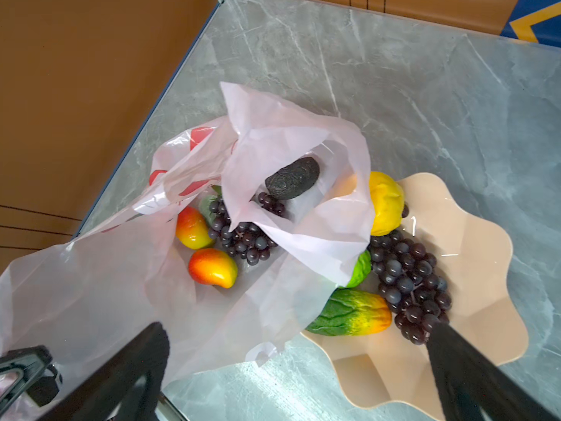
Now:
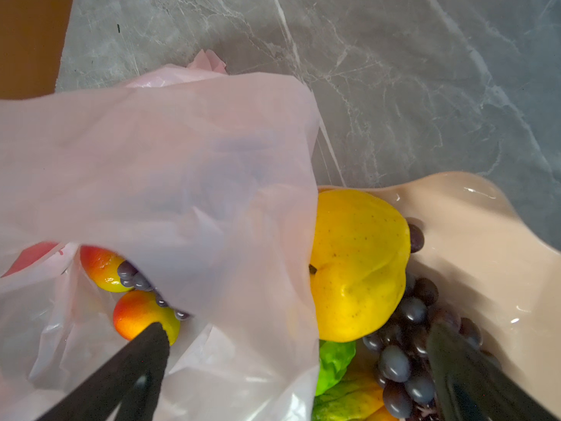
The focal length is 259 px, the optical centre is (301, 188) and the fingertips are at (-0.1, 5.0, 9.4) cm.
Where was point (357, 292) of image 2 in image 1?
[387, 200]
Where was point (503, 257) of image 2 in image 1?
[446, 220]
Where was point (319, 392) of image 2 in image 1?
[354, 278]
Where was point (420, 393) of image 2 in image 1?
[406, 287]
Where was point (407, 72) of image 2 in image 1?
[400, 135]
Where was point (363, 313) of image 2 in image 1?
[388, 211]
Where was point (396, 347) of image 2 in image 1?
[394, 259]
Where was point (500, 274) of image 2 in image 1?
[445, 231]
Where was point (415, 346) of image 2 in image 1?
[405, 261]
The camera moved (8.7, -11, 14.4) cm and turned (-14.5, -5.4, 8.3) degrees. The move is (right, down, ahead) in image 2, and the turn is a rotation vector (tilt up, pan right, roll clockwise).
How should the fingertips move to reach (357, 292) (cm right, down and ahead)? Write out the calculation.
Same point in image 1: (387, 200)
Lens distortion: small
With the camera's turn undone = (387, 200) rotated by (14.5, 5.4, -8.3) degrees = (414, 118)
Shift in y = 118 - 292 = -174 px
Pixels from centre = 118 - 188 = -70 px
Depth = (focal length * move down - pixels from centre * move ahead) / shift = (259 * (-11) - (-70) * 14.4) / (-174) = (-2849 - (-1008)) / (-174) = -1841 / (-174) = 10.6 cm
Right of the camera: about 2.3 cm
Down from the camera: about 4.0 cm
Offset = (right, down, depth) - fingertips = (2.3, 4.0, 10.6) - (-0.1, 5.0, 9.4) = (2.4, -1.0, 1.2) cm
Would the fingertips close on that exact spot? maybe
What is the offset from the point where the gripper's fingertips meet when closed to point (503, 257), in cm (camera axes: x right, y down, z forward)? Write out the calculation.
Same point in image 1: (446, 220)
Lens distortion: small
With the camera's turn undone = (446, 220) rotated by (14.5, 5.4, -8.3) degrees = (480, 129)
Shift in y = 129 - 257 = -128 px
Pixels from centre = 129 - 188 = -59 px
Depth = (focal length * move down - pixels from centre * move ahead) / shift = (259 * (-11) - (-59) * 14.4) / (-128) = (-2849 - (-849.6)) / (-128) = -1999.4 / (-128) = 15.6 cm
Right of the camera: about 12.3 cm
Down from the camera: about 3.9 cm
Offset = (right, down, depth) - fingertips = (12.3, 3.9, 15.6) - (-0.1, 5.0, 9.4) = (12.4, -1.1, 6.2) cm
Would the fingertips close on that exact spot? no
